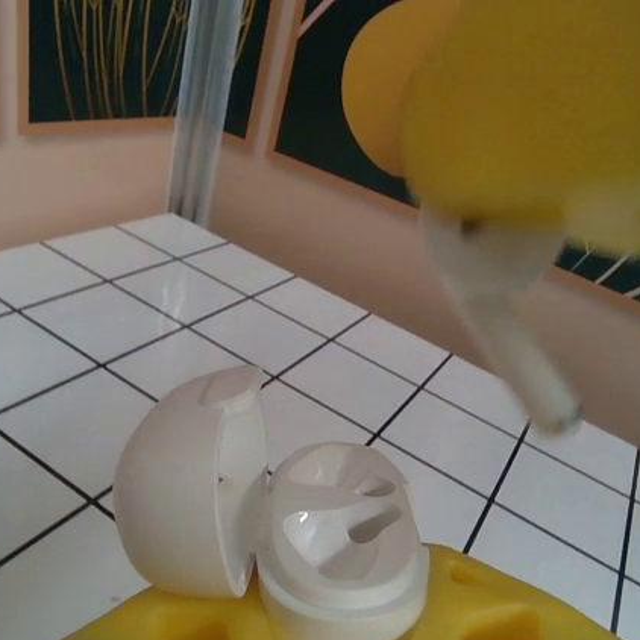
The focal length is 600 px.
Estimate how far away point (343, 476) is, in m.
0.091
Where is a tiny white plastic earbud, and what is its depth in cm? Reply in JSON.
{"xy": [496, 311], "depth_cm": 7.5}
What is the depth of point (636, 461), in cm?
54.8
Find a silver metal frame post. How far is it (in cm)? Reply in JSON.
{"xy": [205, 106], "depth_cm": 72.5}
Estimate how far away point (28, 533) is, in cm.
32.7
